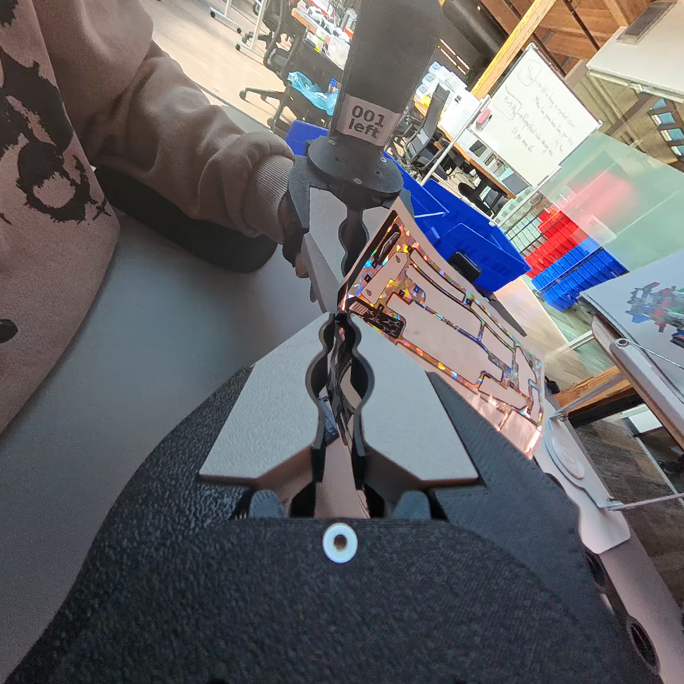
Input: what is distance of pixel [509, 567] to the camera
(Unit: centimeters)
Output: around 4.7 cm
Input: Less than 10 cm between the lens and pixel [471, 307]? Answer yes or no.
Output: no
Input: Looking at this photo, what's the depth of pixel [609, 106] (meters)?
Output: around 4.193 m
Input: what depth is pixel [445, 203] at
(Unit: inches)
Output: around 30.5 in
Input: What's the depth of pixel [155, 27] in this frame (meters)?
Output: around 2.525 m
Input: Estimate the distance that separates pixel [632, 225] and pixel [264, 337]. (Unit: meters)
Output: around 4.943 m
